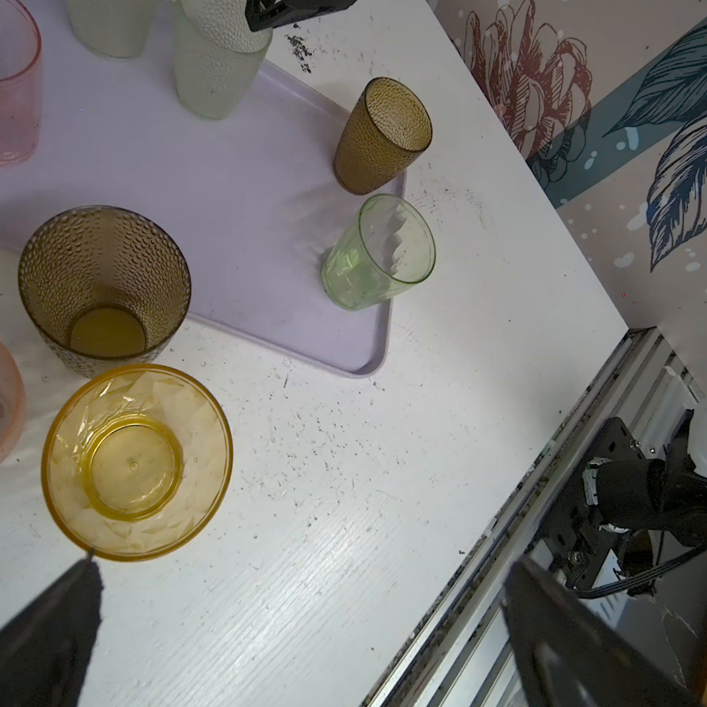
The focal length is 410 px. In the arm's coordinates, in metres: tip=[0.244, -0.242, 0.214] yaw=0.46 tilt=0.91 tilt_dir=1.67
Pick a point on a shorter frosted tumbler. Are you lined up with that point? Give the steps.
Shorter frosted tumbler: at (112, 14)
Spot straight below the gripper: (167, 538)
Gap right in the image ≈ -0.086 m
Gap up in the image ≈ 0.340 m
Image right, in the arm's axes = (cos(yaw), sin(yaw)) = (cos(0.46), sin(0.46)) = (0.896, 0.444)
Image up, in the arm's axes = (-sin(yaw), cos(yaw)) = (-0.444, 0.896)
Move = gap right × image right + gap up × image up = -0.086 × (0.896, 0.444) + 0.340 × (-0.444, 0.896) = (-0.228, 0.266) m
Target = tip + move = (0.244, -0.242) + (-0.228, 0.266) = (0.016, 0.024) m
Length of the move = √((-0.228)² + 0.266²) = 0.350 m
Lined up (within 0.02 m)? 0.350 ≥ 0.02, so no
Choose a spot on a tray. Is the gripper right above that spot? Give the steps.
Tray: at (237, 186)
Spot straight below the gripper: (167, 538)
Gap right in the image ≈ 0.029 m
Gap up in the image ≈ 0.267 m
Image right, in the arm's axes = (cos(yaw), sin(yaw)) = (cos(0.46), sin(0.46)) = (0.896, 0.444)
Image up, in the arm's axes = (-sin(yaw), cos(yaw)) = (-0.444, 0.896)
Move = gap right × image right + gap up × image up = 0.029 × (0.896, 0.444) + 0.267 × (-0.444, 0.896) = (-0.093, 0.252) m
Target = tip + move = (0.244, -0.242) + (-0.093, 0.252) = (0.151, 0.010) m
Length of the move = √((-0.093)² + 0.252²) = 0.269 m
Lined up (within 0.02 m)? 0.269 ≥ 0.02, so no
